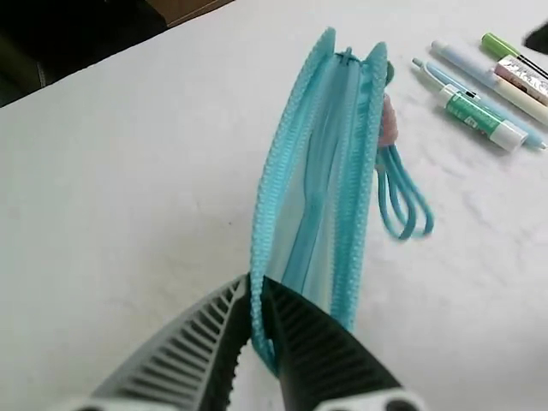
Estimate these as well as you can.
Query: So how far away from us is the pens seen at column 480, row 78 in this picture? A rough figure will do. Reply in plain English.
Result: The camera is separated from the pens seen at column 480, row 78 by 31 cm.
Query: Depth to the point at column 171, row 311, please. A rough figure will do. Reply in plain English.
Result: The point at column 171, row 311 is at a depth of 30 cm.
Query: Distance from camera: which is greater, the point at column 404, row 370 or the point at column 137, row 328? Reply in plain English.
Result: Between the point at column 137, row 328 and the point at column 404, row 370, the one that lies farther from the camera is the point at column 137, row 328.
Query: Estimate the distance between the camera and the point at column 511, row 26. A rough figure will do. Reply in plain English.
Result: The camera sees the point at column 511, row 26 at a depth of 32 cm.
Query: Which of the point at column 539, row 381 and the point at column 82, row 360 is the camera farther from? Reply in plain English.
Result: Between the point at column 539, row 381 and the point at column 82, row 360, the greater distance from the camera belongs to the point at column 82, row 360.
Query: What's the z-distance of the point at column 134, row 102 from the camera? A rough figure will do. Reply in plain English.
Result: Along the camera's viewing axis, the point at column 134, row 102 is 36 cm out.
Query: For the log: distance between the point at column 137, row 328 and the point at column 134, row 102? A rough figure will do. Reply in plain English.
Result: distance from the point at column 137, row 328 to the point at column 134, row 102 is roughly 20 cm
